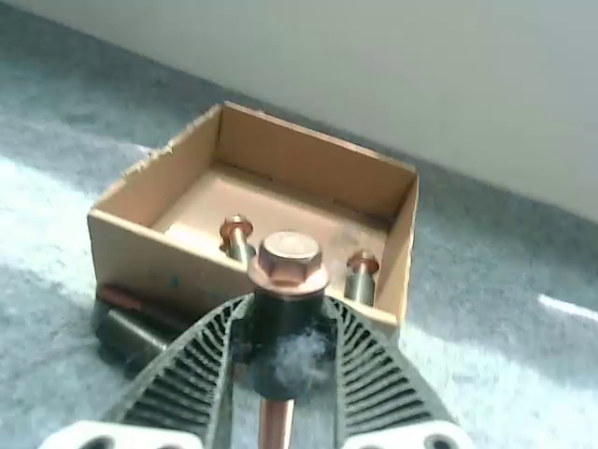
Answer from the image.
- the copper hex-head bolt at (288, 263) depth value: 9.9 cm.
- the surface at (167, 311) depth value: 21.3 cm.
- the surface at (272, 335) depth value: 10.7 cm.
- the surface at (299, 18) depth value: 39.4 cm.
